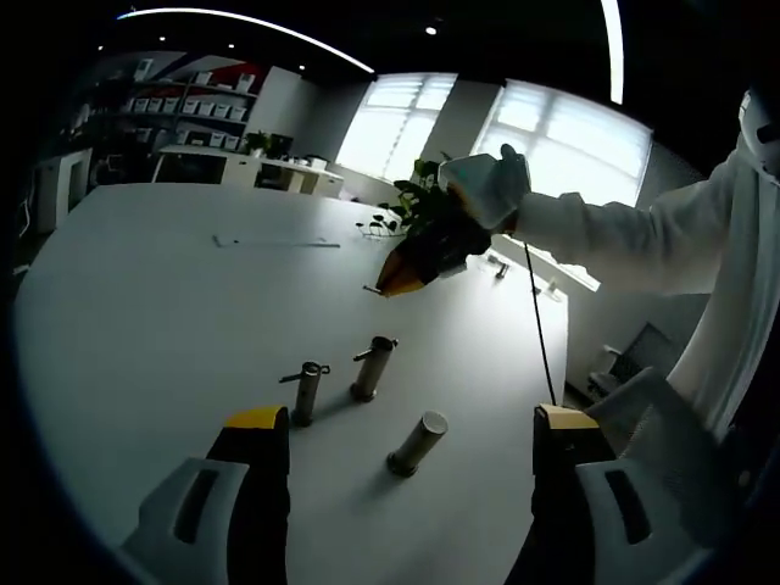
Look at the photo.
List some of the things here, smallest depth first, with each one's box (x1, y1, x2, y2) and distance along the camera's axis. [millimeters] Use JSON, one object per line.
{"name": "metal cylinder", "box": [279, 362, 330, 427], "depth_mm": 154}
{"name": "metal cylinder", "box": [386, 411, 448, 478], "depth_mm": 167}
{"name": "metal cylinder", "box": [350, 336, 397, 402], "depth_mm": 209}
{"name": "green potted plant", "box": [356, 160, 462, 236], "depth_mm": 808}
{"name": "green potted plant", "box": [244, 132, 269, 157], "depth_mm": 2389}

